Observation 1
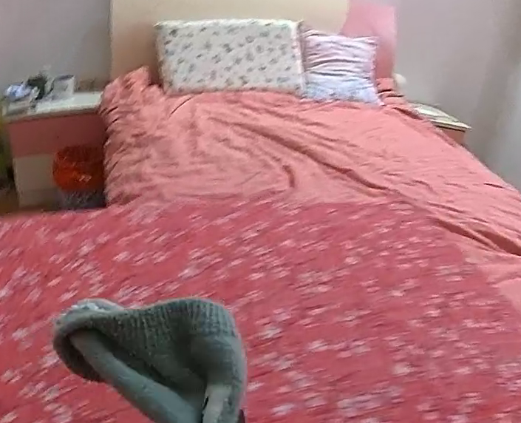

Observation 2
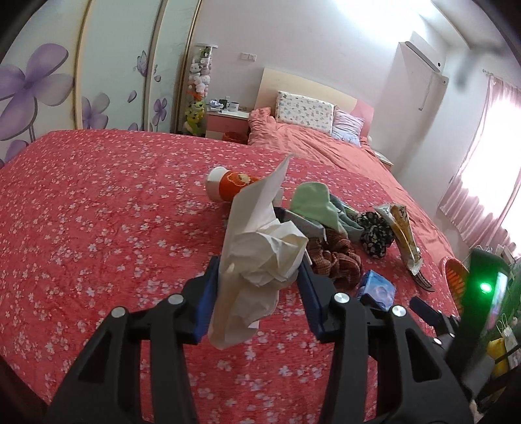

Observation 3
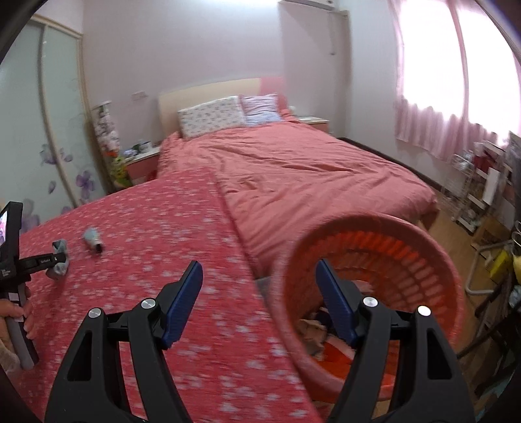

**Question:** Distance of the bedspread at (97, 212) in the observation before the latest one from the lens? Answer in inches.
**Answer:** ~8.3 inches

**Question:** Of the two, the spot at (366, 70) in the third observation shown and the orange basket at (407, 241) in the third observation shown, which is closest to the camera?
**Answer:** the orange basket at (407, 241) in the third observation shown

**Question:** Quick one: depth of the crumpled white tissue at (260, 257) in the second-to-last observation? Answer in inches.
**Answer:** ~3.9 inches

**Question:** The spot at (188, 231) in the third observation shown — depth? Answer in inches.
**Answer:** ~11.6 inches

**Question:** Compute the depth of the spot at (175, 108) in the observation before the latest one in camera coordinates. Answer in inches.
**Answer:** ~72.7 inches

